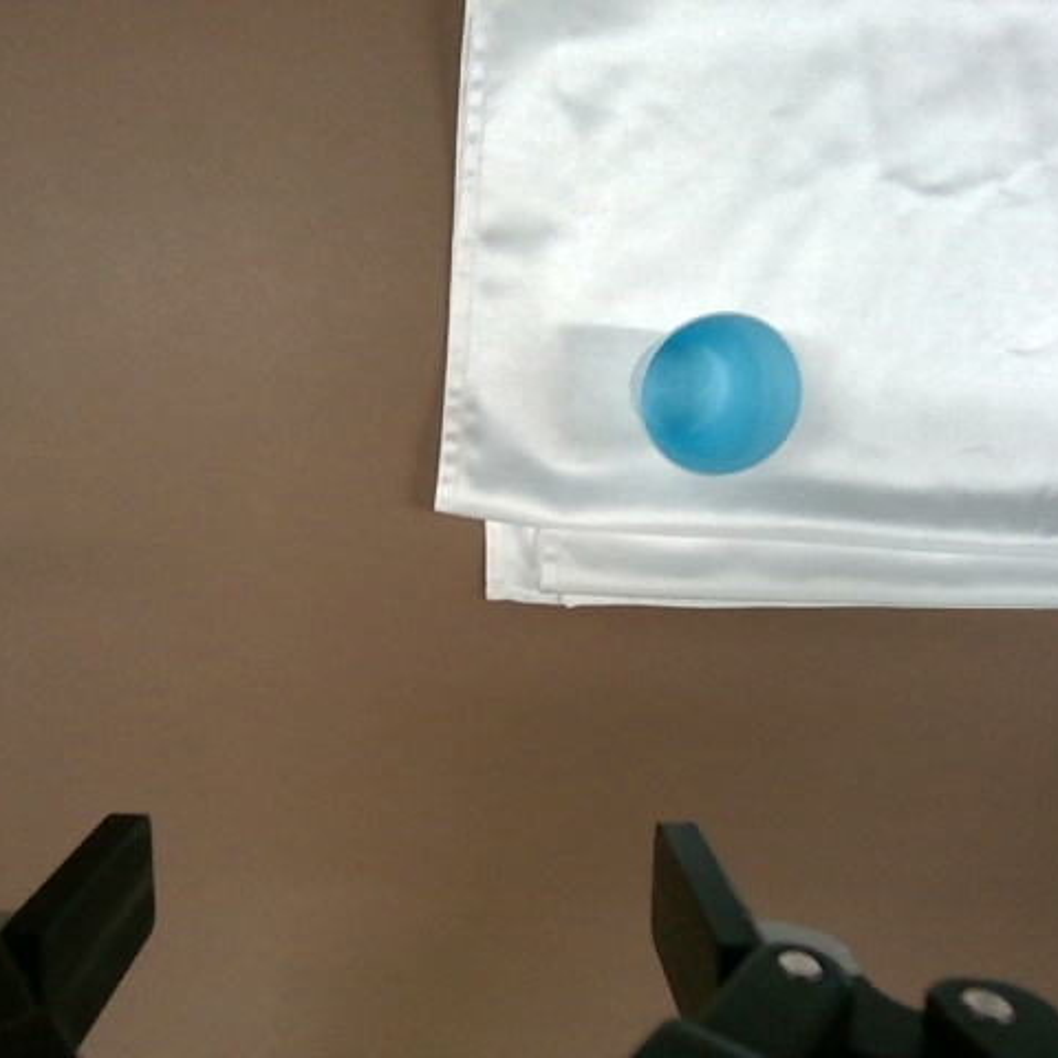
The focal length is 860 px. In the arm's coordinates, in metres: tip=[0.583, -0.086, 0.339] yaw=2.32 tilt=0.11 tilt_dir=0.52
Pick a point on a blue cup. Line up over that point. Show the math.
Blue cup: at (719, 391)
Spot straight below the gripper: (455, 534)
Offset right in the picture ≈ 0.144 m
Offset up in the picture ≈ 0.080 m
Picture right, in the arm's axes = (cos(yaw), sin(yaw)) = (cos(2.32), sin(2.32)) = (-0.681, 0.732)
Picture up, in the arm's axes = (-sin(yaw), cos(yaw)) = (-0.732, -0.681)
Move = offset right · picture right + offset up · picture up = 0.144 · (-0.681, 0.732) + 0.080 · (-0.732, -0.681) = (-0.157, 0.051) m
Goal = tip + move = (0.583, -0.086) + (-0.157, 0.051) = (0.426, -0.035) m
Length of the move = √((-0.157)² + 0.051²) = 0.165 m
Lined up before the move (within 0.02 m)? 0.165 ≥ 0.02, so no
